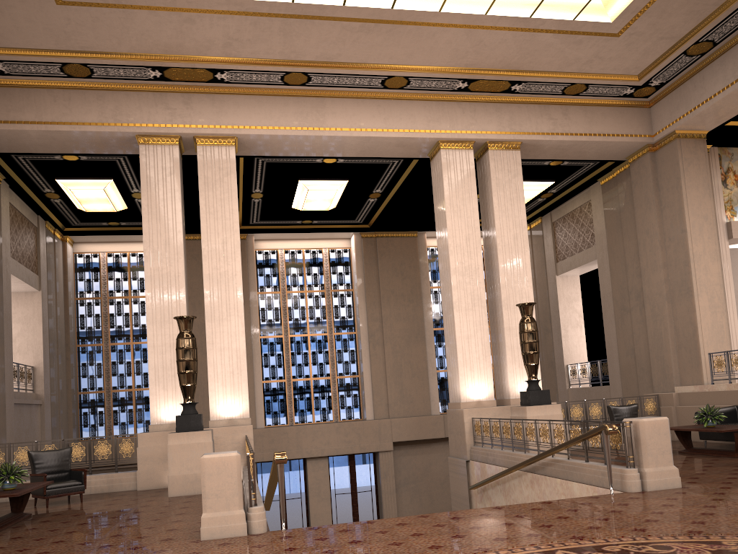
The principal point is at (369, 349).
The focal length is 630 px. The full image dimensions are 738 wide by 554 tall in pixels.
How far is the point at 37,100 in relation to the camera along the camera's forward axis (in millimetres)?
11143

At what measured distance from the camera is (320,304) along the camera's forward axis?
19486 millimetres

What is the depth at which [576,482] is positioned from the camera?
8202 millimetres

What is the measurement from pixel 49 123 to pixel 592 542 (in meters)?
11.0

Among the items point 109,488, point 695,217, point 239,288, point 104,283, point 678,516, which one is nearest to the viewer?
point 678,516

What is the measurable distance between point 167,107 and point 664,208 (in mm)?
10307

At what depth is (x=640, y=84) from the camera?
12.9 m

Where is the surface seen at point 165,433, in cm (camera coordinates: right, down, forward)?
(-351, 143, 1096)

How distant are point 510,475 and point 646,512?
4.23m

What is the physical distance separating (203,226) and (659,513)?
354 inches

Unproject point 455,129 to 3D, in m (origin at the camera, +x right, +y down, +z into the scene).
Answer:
(1.73, -4.41, 12.72)

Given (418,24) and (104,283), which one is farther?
(104,283)

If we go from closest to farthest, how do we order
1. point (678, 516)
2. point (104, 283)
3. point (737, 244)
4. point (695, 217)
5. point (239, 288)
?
point (678, 516) < point (239, 288) < point (695, 217) < point (737, 244) < point (104, 283)

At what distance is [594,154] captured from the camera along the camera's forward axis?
14.1 metres

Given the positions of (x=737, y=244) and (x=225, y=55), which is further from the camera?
(x=737, y=244)

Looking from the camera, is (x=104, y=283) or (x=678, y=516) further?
(x=104, y=283)

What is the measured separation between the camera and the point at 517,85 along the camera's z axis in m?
12.5

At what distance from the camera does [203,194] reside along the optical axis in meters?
11.7

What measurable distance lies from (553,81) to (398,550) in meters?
10.6

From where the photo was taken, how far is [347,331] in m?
19.6

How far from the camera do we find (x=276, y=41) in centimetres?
1061

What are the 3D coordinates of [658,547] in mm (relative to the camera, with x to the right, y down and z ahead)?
(2151, 1470, 4720)

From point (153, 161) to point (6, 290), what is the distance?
4.38 metres
